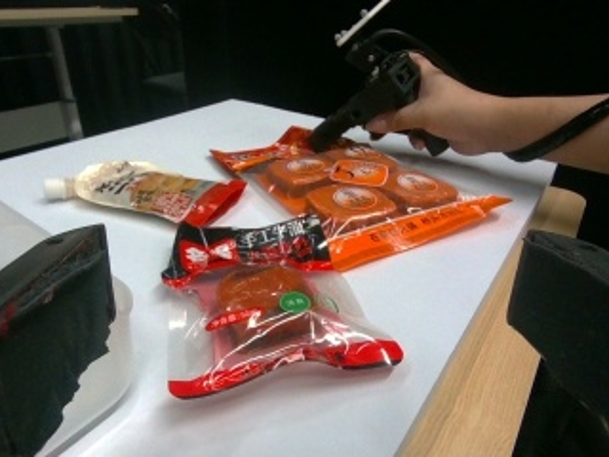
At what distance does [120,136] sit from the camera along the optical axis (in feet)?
1.76

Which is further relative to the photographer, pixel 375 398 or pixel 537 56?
pixel 537 56

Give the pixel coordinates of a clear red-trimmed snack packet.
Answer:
(273,330)

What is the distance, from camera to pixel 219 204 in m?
0.34

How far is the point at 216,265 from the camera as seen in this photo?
263 millimetres

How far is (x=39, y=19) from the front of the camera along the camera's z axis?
1.09 meters

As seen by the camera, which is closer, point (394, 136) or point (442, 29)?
point (394, 136)

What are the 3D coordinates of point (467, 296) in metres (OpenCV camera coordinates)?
(0.105, 0.044, 0.276)

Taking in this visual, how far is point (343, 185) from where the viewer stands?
0.36 metres

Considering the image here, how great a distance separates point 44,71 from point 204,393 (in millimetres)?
2073

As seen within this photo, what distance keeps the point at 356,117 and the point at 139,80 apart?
2327 millimetres

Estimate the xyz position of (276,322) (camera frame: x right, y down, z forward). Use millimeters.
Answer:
(-14, 48, 212)

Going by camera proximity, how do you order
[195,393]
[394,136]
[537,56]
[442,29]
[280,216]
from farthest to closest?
[442,29] > [537,56] > [394,136] > [280,216] > [195,393]

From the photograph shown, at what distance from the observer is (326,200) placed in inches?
13.52

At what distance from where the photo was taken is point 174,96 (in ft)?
5.74

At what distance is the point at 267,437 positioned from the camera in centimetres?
18.0

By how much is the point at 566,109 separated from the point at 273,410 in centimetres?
35.2

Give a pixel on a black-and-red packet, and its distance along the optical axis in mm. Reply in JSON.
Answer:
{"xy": [250, 250], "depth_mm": 287}

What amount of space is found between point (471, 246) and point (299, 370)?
18.4cm
